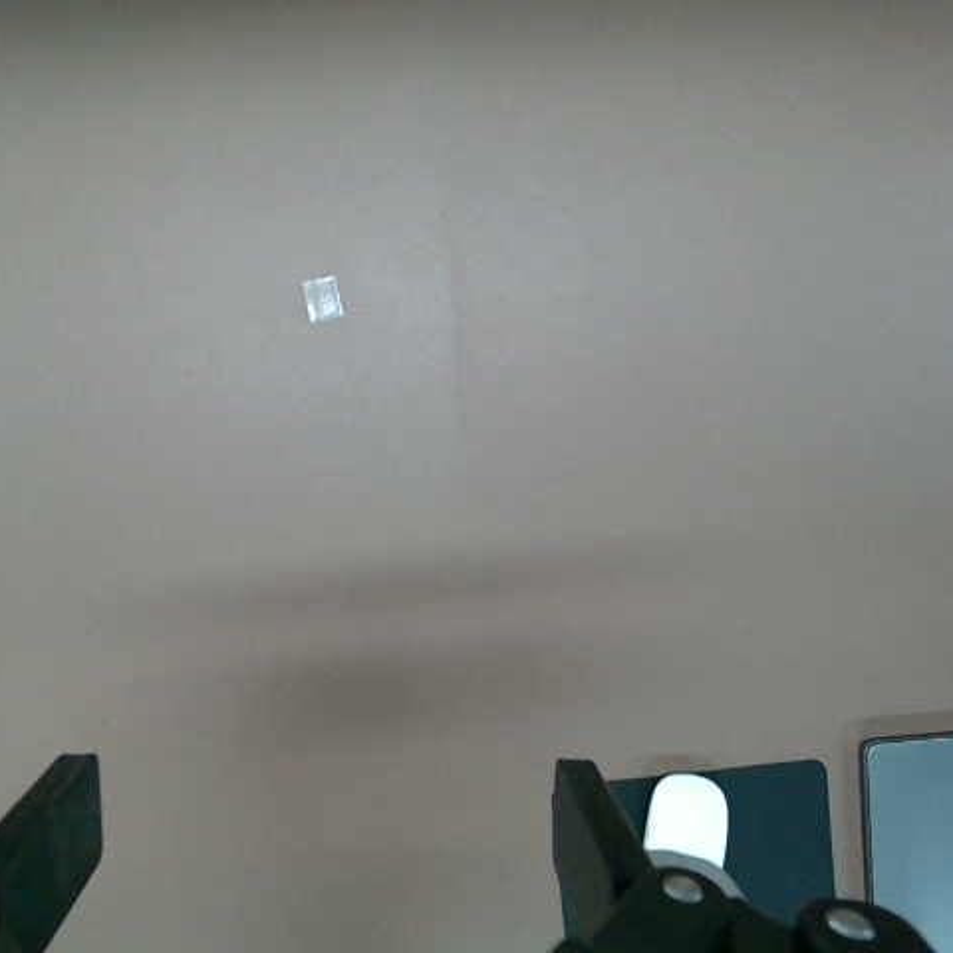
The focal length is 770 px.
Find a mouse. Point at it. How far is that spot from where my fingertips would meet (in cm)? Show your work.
Where the fingertips would meet: pixel (329, 776), depth ~ 16.4 cm
Mouse: pixel (685, 811), depth ~ 55.8 cm
Forward = object depth - fingertip depth = 55.8 - 16.4 = 39.4 cm
Right of the fingertips ~ 23.6 cm
Down from the fingertips ~ 17.6 cm
Distance = sqrt(forward**2 + right**2 + down**2) = sqrt(39.4**2 + 23.6**2 + 17.6**2) = 49.2 cm
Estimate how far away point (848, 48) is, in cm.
52.0
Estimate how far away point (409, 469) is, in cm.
55.9
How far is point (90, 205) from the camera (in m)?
0.548
